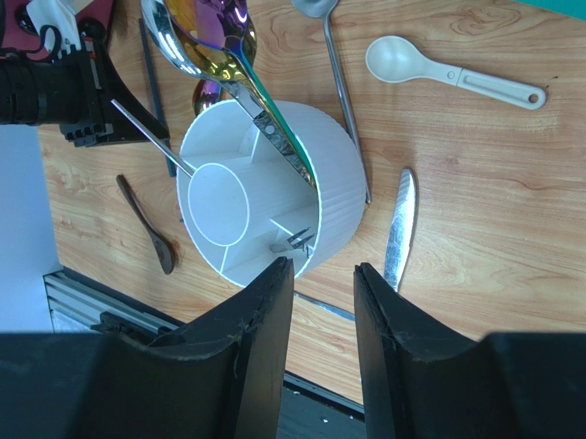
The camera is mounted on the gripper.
### Measure the straight-line distance from the matte white ceramic spoon at (452,74) to the round white holder at (337,196). Give it in cm.
Around 12.1 cm, point to point.

### Of the two, pixel (79,235) and the round white holder at (337,196), which one is farther back?
Pixel (79,235), by depth.

### Estimate how far from the lens the silver knife at (400,228) is. Give it in cm.
33.3 cm from the camera.

### What's the camera depth reading for the matte white ceramic spoon at (452,74) (cm)?
Looks like 27.3 cm.

### How far away from the viewer does pixel (30,269) sit (cm)?
79.0 cm from the camera.

